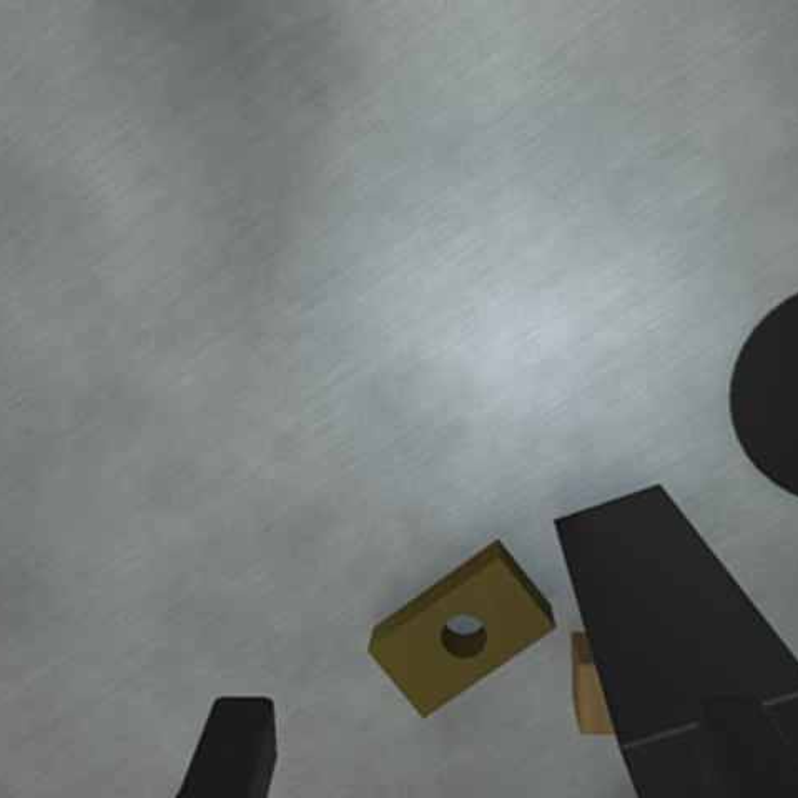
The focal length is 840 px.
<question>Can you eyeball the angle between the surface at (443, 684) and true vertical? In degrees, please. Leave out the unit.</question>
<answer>90</answer>
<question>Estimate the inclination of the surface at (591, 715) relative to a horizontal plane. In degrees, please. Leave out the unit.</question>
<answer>2</answer>
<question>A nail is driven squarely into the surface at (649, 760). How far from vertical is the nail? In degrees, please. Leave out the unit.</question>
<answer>0</answer>
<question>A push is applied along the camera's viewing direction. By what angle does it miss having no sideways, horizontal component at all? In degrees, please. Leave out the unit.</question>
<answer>12</answer>
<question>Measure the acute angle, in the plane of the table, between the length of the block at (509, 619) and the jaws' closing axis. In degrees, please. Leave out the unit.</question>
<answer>38</answer>
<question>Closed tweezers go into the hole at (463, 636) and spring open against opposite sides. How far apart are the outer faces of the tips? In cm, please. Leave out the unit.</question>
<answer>1.8</answer>
